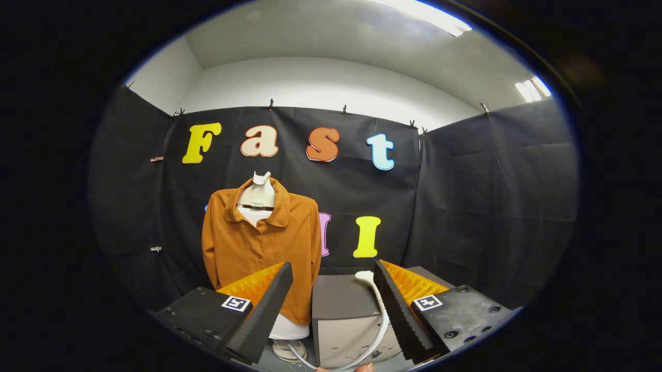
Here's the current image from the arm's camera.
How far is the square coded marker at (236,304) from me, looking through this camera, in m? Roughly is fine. approx. 0.06 meters
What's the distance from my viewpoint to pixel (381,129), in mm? approx. 1143 millimeters
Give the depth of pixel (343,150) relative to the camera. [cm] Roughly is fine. approx. 104 centimeters
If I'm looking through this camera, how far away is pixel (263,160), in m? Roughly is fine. approx. 0.91 meters
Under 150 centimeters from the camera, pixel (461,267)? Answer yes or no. yes
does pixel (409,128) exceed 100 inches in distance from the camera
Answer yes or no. no
